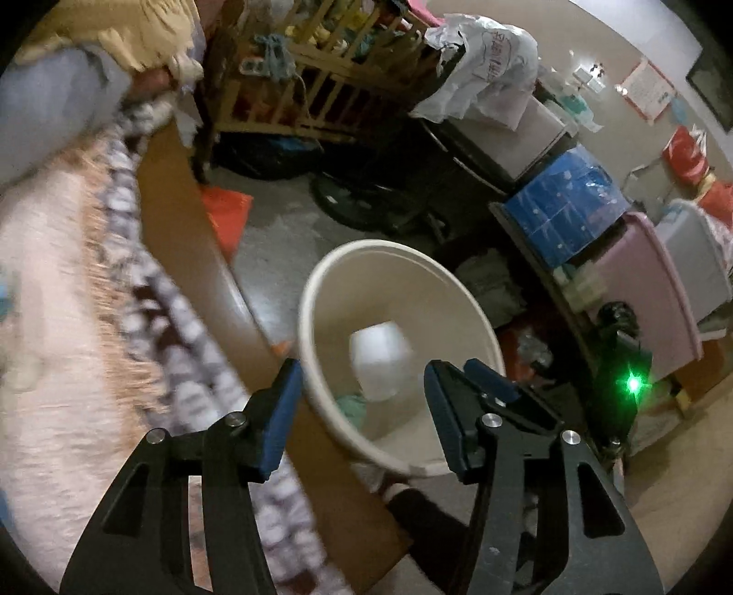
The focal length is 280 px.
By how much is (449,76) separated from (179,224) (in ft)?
2.803

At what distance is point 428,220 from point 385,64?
74.3 cm

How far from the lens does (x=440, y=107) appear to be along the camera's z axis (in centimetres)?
70.6

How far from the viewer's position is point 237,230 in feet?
2.209

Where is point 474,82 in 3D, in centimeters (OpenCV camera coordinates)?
(34.3, -66.5, 62.5)

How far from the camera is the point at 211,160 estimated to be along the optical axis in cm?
79.8

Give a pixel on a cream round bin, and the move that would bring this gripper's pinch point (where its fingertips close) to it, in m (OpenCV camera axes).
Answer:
(320, 284), offset (-0.039, -0.048, 0.135)

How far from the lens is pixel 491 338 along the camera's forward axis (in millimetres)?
353

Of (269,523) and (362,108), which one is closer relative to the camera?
(269,523)

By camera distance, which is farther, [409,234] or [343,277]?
[409,234]

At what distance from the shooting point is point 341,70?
725 mm

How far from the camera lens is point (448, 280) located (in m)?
0.377

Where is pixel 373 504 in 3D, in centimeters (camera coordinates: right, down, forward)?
(0.8, 15.3, 17.0)

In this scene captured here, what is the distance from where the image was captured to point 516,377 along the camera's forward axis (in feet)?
2.648

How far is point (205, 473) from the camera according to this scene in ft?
0.176

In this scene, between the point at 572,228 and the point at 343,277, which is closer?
the point at 343,277

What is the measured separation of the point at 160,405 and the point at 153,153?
0.288 metres

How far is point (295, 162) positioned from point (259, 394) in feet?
3.532

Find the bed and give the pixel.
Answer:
[68,343]
